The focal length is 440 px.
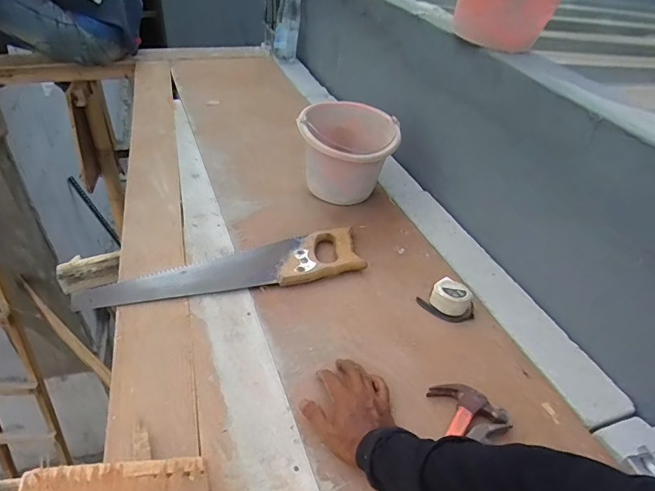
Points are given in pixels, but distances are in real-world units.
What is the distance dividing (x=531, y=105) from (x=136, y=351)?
0.779 metres

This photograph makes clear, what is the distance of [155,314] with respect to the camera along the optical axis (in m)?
0.719

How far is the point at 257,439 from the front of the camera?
585 millimetres

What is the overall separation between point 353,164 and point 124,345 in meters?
0.563

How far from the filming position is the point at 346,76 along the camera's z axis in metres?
1.436

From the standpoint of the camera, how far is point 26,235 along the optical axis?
2167mm

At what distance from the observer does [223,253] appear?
85.3 centimetres

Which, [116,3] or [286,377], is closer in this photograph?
[286,377]

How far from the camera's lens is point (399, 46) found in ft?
3.625

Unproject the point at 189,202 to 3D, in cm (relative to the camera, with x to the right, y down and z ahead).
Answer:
(-31.8, -9.9, 97.5)

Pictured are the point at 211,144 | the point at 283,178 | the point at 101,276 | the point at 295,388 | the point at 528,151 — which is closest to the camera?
the point at 295,388

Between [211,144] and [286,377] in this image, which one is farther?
[211,144]

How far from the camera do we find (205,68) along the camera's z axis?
147.4cm

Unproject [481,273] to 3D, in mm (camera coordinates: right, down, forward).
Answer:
(305, 57, 898)

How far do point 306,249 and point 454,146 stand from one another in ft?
1.408

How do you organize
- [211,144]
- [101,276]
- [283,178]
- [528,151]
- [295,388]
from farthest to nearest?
1. [211,144]
2. [283,178]
3. [101,276]
4. [528,151]
5. [295,388]

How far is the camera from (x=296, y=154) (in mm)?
1194

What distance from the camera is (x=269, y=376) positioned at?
65.9 centimetres

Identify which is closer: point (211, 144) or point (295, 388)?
point (295, 388)

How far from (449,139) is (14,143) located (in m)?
2.342

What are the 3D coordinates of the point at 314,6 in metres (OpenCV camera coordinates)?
(-0.050, -0.864, 1.586)

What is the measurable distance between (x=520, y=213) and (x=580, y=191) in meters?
0.129

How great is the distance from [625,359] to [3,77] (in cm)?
201.2
